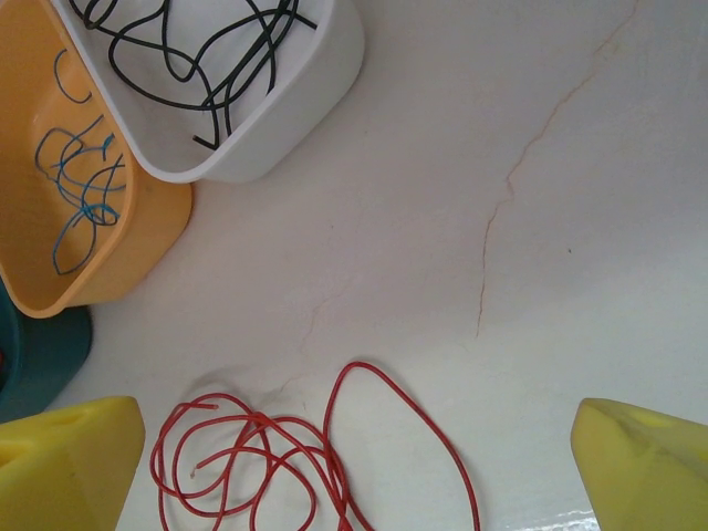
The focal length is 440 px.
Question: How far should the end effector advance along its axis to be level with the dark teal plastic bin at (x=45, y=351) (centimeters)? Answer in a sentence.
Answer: Along where the gripper points, the separation between its tips and the dark teal plastic bin at (x=45, y=351) is 20.0 centimeters.

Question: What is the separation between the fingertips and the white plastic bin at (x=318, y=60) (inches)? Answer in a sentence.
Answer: Measured at the fingertips, my distance to the white plastic bin at (x=318, y=60) is 7.4 inches.

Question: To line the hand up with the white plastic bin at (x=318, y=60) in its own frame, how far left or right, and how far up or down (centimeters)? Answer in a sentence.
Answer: To center the white plastic bin at (x=318, y=60) on the tool axis, the gripper moves 2.0 centimeters to the left and 6.7 centimeters up.

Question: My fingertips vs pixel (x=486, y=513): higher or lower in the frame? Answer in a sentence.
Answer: In the frame, the fingertips appear higher than pixel (x=486, y=513).

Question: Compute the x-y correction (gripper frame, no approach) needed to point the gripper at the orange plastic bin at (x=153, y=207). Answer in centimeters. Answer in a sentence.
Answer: The in-plane displacement from the gripper axis to the orange plastic bin at (x=153, y=207) amounts to 13.5 centimeters to the left and 2.2 centimeters down.

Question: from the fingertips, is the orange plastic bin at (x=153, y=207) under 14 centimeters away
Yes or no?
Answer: no

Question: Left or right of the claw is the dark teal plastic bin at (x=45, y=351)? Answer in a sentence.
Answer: To reach the dark teal plastic bin at (x=45, y=351), the hand has to go left.

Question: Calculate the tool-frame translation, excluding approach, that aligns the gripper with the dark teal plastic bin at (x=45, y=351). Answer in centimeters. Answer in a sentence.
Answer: The in-plane displacement from the gripper axis to the dark teal plastic bin at (x=45, y=351) amounts to 24.3 centimeters to the left and 13.9 centimeters down.

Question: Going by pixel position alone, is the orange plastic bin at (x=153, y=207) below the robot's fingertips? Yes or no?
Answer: No.

